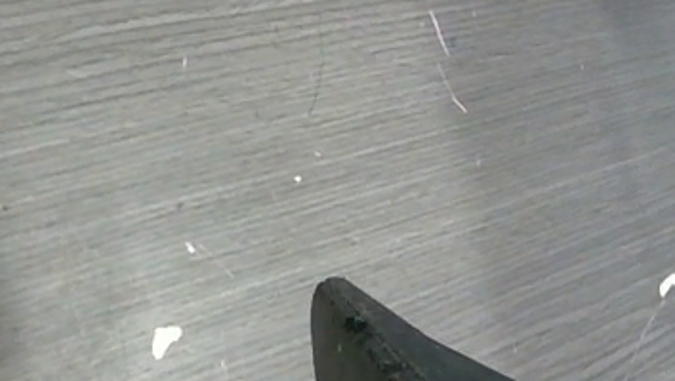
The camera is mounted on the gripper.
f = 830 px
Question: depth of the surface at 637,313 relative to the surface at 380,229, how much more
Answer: 74mm

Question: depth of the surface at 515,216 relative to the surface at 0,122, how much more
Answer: 114mm

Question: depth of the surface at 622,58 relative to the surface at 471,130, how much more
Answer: 60mm

